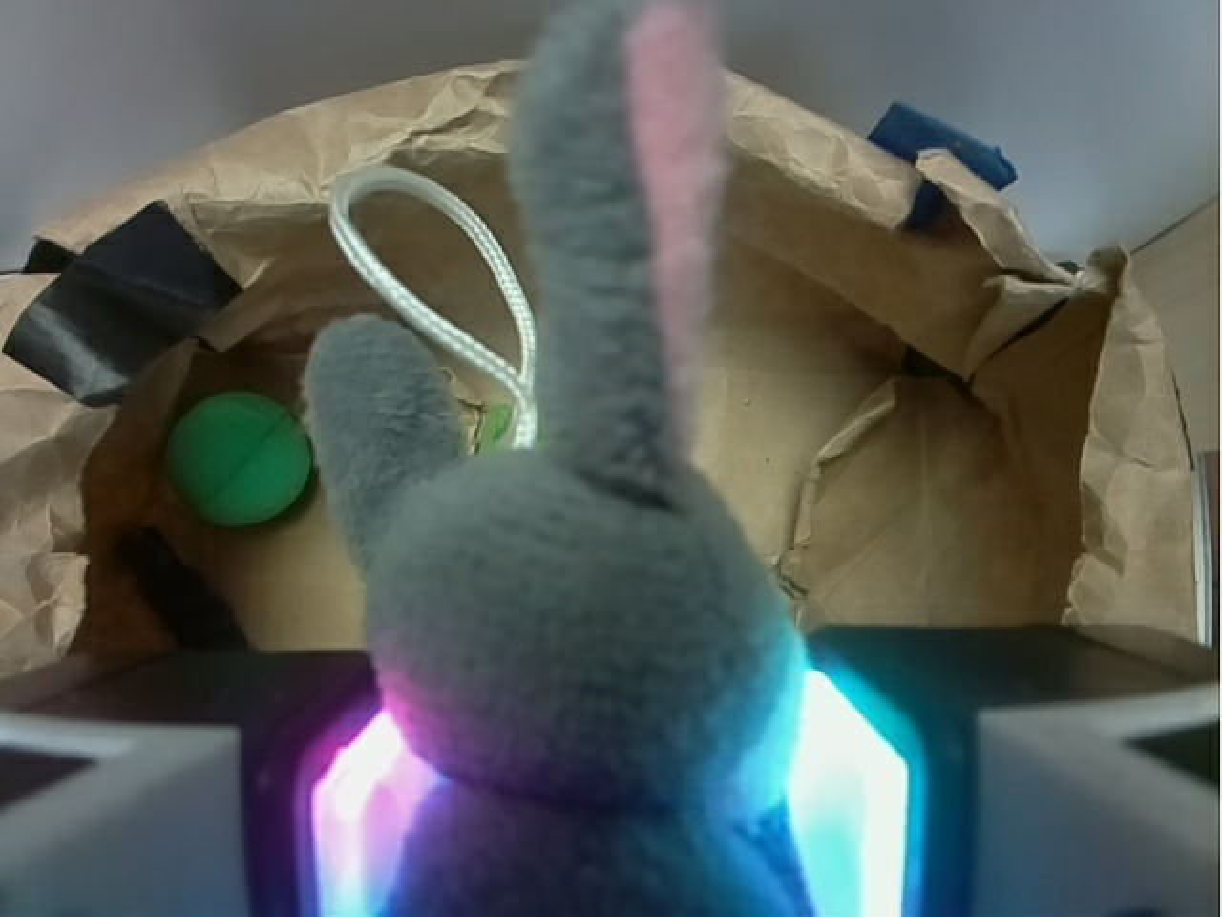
- Quick one: is the green ball @ 235,461 under 7 cm wide?
= Yes.
- Depth to the green ball @ 235,461, please. In cm, please.
= 17.6
